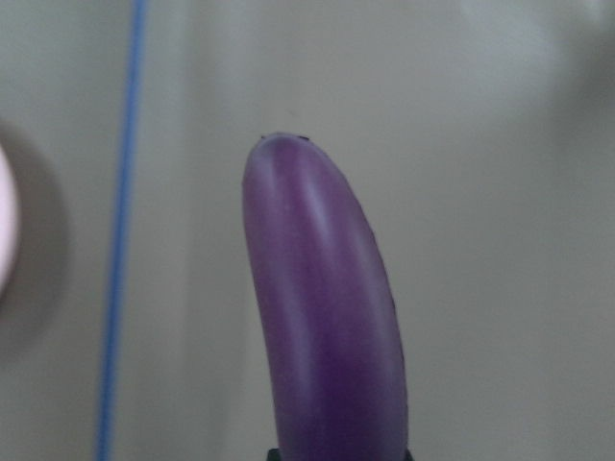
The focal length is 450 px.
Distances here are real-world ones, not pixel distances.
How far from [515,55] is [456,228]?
13.1cm

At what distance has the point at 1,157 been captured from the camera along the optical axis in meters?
0.32

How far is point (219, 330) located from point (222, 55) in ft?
0.65

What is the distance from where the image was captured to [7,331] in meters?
0.32

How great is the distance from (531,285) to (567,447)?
10.8cm

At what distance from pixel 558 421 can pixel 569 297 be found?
82mm

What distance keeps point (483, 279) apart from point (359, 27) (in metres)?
0.20

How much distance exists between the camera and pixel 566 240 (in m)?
0.30

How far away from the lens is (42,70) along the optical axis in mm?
332

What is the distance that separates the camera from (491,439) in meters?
0.30

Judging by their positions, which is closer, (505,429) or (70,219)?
(505,429)

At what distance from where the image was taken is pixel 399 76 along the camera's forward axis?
1.048ft

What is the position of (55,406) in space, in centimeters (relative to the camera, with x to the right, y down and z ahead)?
(-17.7, 12.2, 31.2)

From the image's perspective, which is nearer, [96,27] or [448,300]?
[448,300]

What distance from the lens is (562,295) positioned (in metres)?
0.30

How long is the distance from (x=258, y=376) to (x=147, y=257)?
0.11 metres

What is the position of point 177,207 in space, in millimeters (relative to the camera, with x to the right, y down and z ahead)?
(-93, -18, 318)

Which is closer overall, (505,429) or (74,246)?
(505,429)

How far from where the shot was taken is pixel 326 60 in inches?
12.72

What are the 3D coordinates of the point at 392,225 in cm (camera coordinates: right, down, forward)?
(5.9, -0.5, 31.1)

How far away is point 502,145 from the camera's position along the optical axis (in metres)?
0.31
